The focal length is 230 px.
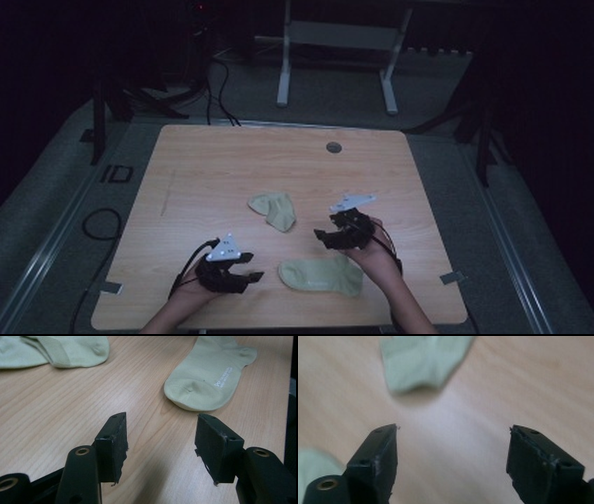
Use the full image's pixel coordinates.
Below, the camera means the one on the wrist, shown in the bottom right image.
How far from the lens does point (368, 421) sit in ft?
0.642

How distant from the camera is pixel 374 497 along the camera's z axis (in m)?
0.070

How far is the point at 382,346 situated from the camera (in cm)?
23.6

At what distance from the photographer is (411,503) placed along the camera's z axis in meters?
0.167

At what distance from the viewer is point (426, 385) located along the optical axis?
21.6 cm

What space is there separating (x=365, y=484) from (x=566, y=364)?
9.12 inches

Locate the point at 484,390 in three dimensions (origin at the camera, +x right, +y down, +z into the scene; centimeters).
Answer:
(3.5, -2.7, 21.6)

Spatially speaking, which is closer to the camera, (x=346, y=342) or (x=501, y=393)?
(x=501, y=393)

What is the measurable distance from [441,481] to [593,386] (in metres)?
0.169

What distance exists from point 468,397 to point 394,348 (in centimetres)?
9.1

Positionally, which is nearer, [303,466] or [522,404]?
[303,466]

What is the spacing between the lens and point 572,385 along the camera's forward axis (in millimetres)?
225

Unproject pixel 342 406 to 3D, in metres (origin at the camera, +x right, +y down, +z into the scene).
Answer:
(-0.093, -0.012, 0.201)

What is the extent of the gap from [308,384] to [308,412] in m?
0.032

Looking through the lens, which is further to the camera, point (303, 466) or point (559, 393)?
point (559, 393)

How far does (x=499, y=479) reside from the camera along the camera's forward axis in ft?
0.587

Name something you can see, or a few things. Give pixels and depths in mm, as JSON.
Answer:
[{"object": "folded sock", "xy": [426, 346], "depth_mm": 238}]

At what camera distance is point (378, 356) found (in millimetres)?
229
